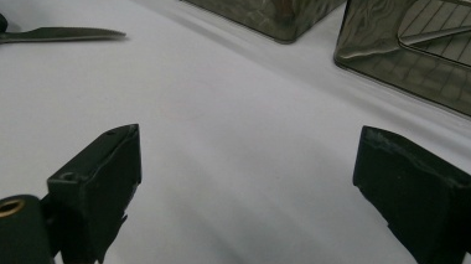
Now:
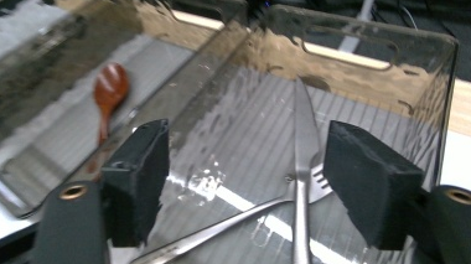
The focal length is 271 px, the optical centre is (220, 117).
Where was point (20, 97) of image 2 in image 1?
out of view
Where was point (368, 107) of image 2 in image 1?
out of view
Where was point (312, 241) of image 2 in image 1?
out of view
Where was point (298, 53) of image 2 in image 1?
out of view
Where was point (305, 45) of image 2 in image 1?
out of view
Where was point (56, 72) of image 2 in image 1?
out of view
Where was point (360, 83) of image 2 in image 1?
out of view
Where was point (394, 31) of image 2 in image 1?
out of view
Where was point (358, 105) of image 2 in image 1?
out of view
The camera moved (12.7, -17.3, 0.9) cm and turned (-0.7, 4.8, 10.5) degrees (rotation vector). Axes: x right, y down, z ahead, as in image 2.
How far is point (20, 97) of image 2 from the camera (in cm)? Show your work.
Same point in image 1: out of view, so can't triangulate
Depth ≈ 29.1 cm
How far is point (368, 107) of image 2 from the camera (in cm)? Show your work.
Same point in image 1: out of view, so can't triangulate
Depth ≈ 26.3 cm
